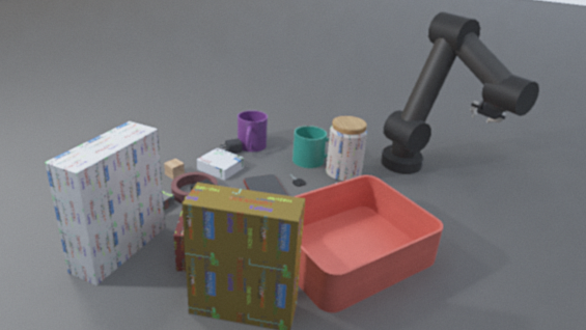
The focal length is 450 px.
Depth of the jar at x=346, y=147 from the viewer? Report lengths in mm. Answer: About 1023 mm
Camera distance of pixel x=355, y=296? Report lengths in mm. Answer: About 730 mm
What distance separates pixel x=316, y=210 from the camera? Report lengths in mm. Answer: About 908 mm
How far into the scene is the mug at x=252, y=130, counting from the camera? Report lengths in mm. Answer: About 1145 mm
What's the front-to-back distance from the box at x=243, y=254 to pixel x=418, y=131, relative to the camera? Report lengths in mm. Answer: About 441 mm
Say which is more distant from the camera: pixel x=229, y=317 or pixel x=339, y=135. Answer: Pixel x=339, y=135
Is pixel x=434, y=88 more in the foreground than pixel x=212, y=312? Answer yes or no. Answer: No
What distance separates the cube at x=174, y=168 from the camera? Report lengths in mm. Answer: About 1028 mm
